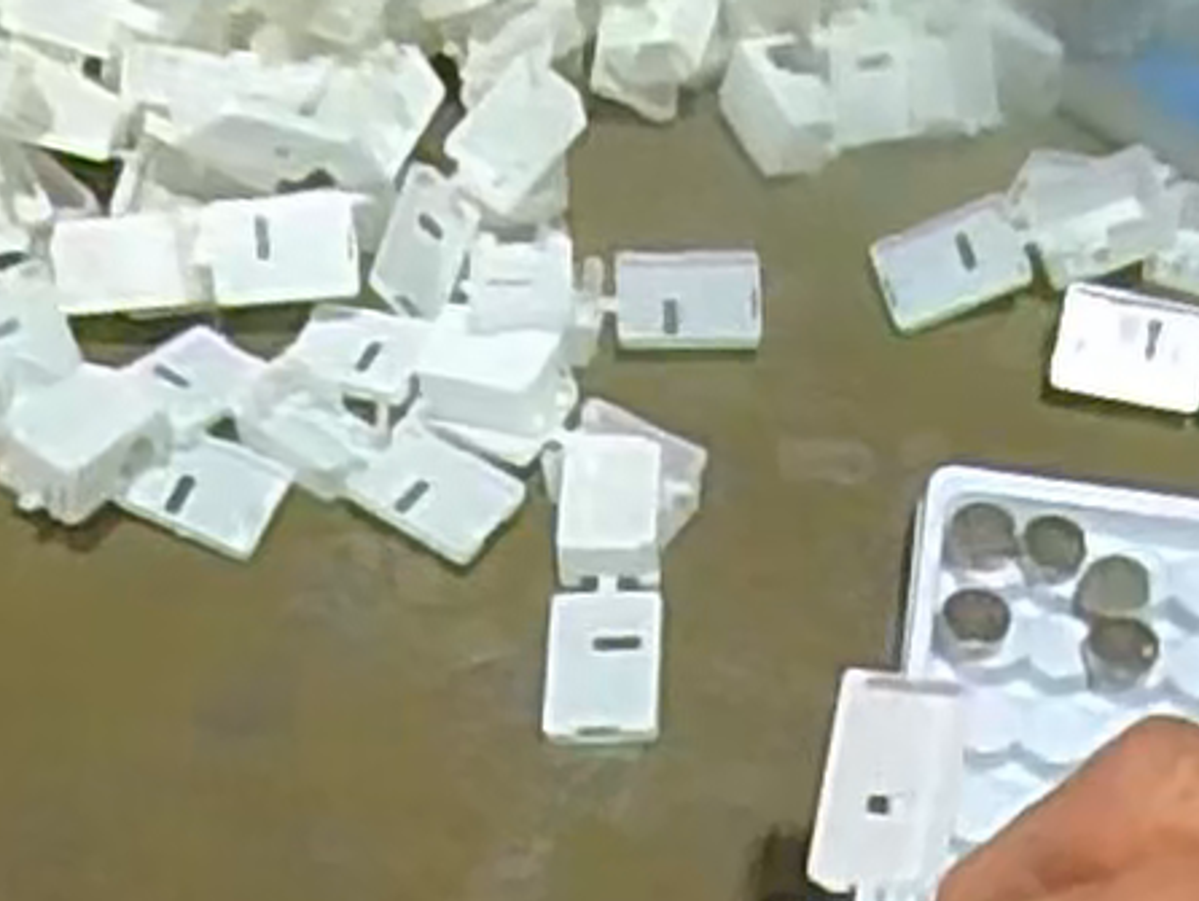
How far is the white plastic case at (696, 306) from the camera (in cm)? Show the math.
Edges: (611, 300), (763, 300)
True size ~ 2.9 cm
Size in the image = 763 - 611 = 152 px
Focal length ~ 2050 px
Depth = focal length * true size / size in the image = 2050 * 2.9 / 152 = 39.1 cm
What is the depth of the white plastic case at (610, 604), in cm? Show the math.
Edges: (614, 434), (598, 742)
True size ~ 5.3 cm
Size in the image = sqrt((614 - 598)**2 + (742 - 434)**2) = 308 px
Depth = focal length * true size / size in the image = 2050 * 5.3 / 308 = 35.3 cm
